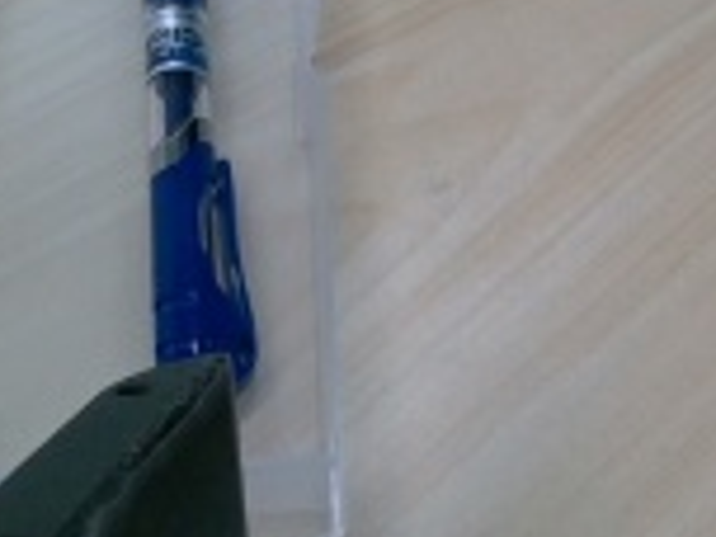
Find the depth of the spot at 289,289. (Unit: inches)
7.4
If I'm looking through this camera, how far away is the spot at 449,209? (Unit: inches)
7.8
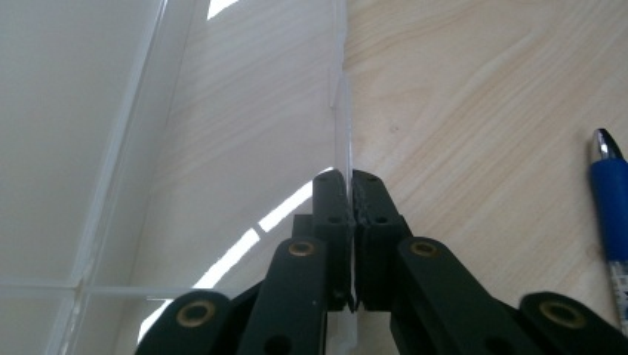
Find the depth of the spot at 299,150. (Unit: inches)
4.9
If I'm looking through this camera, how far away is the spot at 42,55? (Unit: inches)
5.2
